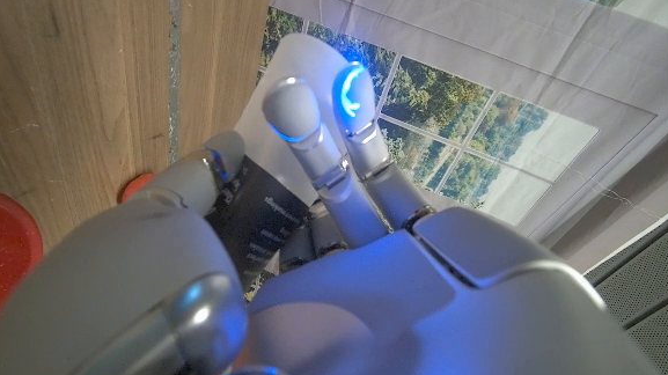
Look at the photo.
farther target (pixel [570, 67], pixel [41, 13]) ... Pixel [570, 67].
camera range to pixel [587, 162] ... 497 millimetres.
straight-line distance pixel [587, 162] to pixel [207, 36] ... 681 millimetres.
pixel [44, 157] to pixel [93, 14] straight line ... 129 millimetres.
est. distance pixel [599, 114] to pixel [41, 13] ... 720 millimetres.
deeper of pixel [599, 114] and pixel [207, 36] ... Pixel [599, 114].
